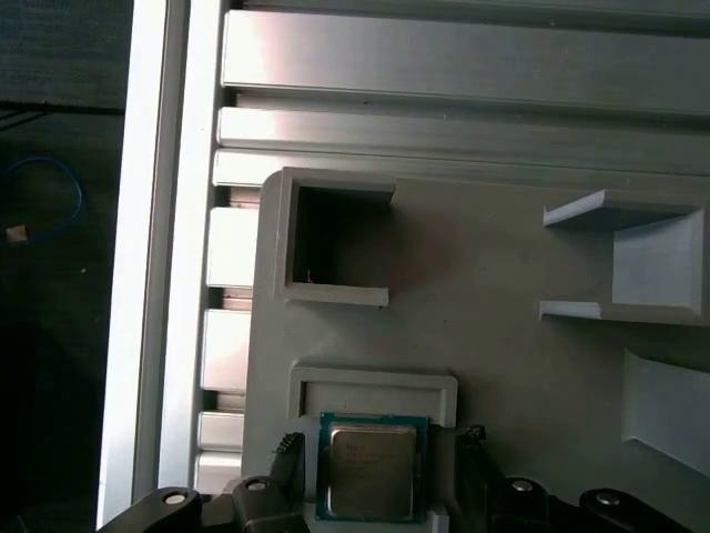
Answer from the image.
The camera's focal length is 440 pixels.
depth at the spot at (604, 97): 6.9 inches
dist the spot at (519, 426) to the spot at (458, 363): 1.3 inches
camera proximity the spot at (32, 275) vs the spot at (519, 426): the spot at (519, 426)
